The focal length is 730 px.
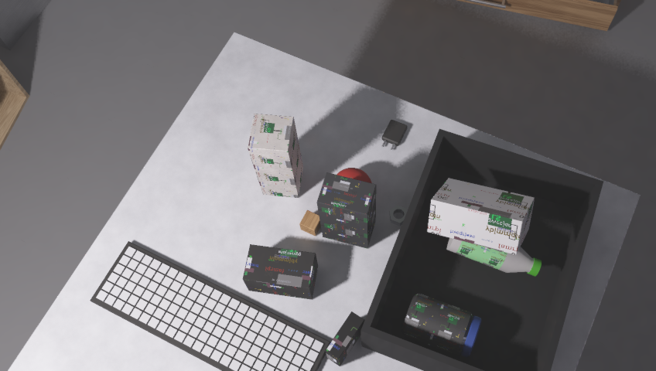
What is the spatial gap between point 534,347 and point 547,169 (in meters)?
0.313

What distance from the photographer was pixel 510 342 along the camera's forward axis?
50.23 inches

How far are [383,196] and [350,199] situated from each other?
0.197m

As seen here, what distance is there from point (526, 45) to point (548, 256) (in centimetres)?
109.4

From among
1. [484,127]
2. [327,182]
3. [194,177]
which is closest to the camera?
[327,182]

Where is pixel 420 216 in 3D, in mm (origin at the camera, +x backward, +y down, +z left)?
(-1384, 58, -176)

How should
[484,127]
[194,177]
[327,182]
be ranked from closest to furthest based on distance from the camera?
[327,182] → [194,177] → [484,127]

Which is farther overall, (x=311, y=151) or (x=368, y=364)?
(x=311, y=151)

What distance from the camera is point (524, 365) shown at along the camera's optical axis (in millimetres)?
1259

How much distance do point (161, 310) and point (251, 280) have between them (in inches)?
7.23

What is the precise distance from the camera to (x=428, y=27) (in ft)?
7.542

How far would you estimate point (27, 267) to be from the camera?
2035 millimetres

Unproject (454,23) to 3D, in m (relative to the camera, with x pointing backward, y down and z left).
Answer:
(-2.299, -0.513, -0.401)

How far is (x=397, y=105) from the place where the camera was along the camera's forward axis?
1490 mm

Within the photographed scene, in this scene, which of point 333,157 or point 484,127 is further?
point 484,127

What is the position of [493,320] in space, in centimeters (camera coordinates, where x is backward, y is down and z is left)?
(-129.4, 24.1, -29.6)

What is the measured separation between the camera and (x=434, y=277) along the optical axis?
133.3 cm

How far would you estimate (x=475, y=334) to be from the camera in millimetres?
1211

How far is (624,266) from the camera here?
194.4cm

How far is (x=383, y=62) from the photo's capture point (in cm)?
225.4

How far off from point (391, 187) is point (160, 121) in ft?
3.390

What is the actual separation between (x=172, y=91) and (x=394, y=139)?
3.398ft
